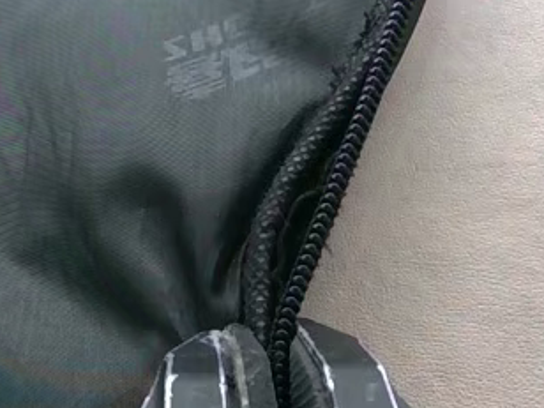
- How far back from the lens is the spot at pixel [364, 387]? Roughly is fine.
- Approximately 8 centimeters.
- What's the depth to the spot at pixel [435, 400]? Roughly is fine.
- The spot at pixel [435, 400] sits about 11 centimeters away.
- Range to the spot at pixel [170, 115]? Roughly is fine.
- Roughly 11 centimeters from the viewpoint.
- Give an estimate of the distance between the spot at pixel [89, 126] and the spot at pixel [368, 90]. Roughly is fine.
- That's roughly 4 centimeters.
- If I'm looking through this camera, how far away is the spot at pixel [368, 90]? Roughly is fine.
- 10 centimeters.
